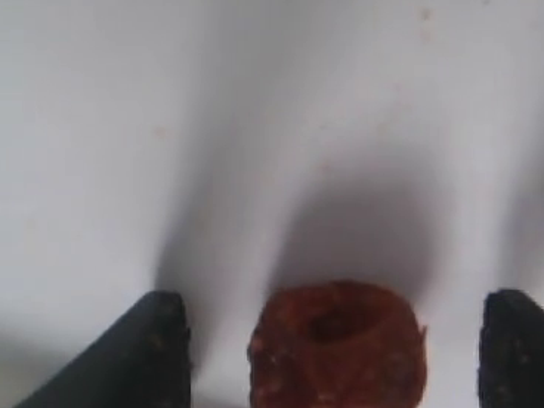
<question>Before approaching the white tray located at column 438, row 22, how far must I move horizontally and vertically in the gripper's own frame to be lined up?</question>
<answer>0.017 m to the right / 0.050 m up</answer>
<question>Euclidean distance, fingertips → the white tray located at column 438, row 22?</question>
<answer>approximately 0.056 m</answer>
